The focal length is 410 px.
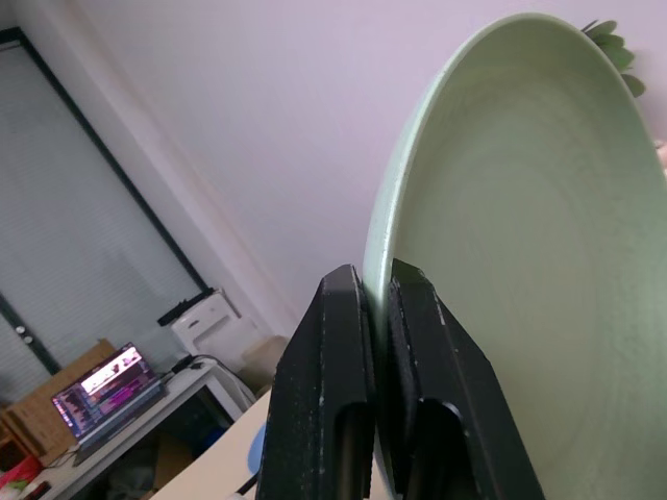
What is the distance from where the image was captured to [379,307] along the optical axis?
0.255 ft

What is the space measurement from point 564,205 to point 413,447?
0.138m

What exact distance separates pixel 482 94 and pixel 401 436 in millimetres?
110

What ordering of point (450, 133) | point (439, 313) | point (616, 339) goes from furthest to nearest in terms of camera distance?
point (616, 339)
point (450, 133)
point (439, 313)

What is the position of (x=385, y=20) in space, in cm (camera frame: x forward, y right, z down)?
(78.7, 10.9, -44.1)

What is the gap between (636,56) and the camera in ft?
1.902

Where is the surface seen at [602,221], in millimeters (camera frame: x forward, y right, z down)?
(177, 119, -12)

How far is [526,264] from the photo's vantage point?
0.144 metres

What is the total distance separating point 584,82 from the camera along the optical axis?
0.158 m

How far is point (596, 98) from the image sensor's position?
164 millimetres

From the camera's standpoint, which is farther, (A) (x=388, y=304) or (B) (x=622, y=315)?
(B) (x=622, y=315)

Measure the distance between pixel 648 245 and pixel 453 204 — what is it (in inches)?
4.67

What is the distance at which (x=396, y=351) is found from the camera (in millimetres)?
71

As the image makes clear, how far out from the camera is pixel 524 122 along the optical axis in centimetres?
14.9

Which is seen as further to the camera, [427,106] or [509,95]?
[509,95]

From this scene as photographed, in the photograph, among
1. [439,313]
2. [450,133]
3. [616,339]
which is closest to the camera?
[439,313]

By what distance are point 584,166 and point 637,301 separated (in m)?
0.066

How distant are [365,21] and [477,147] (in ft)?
2.595

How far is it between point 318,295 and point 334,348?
0.014 m

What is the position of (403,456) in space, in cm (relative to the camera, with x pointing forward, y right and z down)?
(6.5, 1.2, 3.3)

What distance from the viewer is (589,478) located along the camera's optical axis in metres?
0.146

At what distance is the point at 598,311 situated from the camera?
0.171 metres
